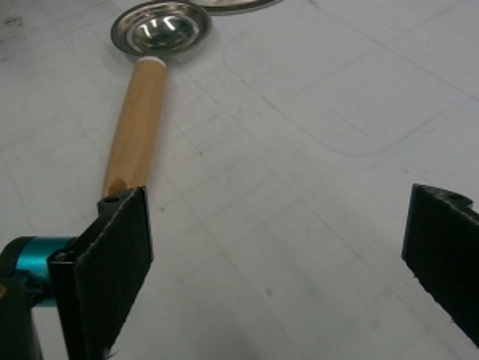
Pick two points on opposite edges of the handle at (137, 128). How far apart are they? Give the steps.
True size: about 2.3 cm
Edges: (117, 124), (158, 133)
Size in pixels = sqrt((158 - 117)^2 + (133 - 124)^2) = 42 px
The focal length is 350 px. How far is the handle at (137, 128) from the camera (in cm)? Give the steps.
Depth = focal length * true size / size in pixels = 350 * 2.3 / 42 = 19.2 cm
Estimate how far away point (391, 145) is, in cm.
19.5
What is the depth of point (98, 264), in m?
0.072
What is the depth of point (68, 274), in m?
0.065
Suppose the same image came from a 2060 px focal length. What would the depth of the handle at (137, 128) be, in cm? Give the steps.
Depth = focal length * true size / size in pixels = 2060 * 2.3 / 42 = 112.8 cm
